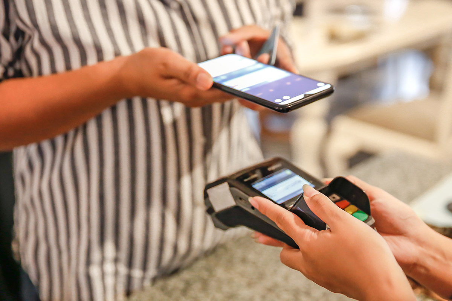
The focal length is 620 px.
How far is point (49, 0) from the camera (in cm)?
61.5
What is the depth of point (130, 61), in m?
0.604
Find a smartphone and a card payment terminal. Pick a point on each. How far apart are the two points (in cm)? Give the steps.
Smartphone: at (264, 83), depth ~ 60.8 cm
Card payment terminal: at (280, 192), depth ~ 58.2 cm
Offset in the image plane ~ 10.7 cm
Depth offset = 60.8 - 58.2 = 2.6 cm
Distance = sqrt(offset in the image plane**2 + depth offset**2) = sqrt(10.7**2 + 2.6**2) = 11.0 cm
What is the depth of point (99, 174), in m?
0.669
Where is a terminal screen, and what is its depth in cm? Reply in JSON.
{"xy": [281, 185], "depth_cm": 59.4}
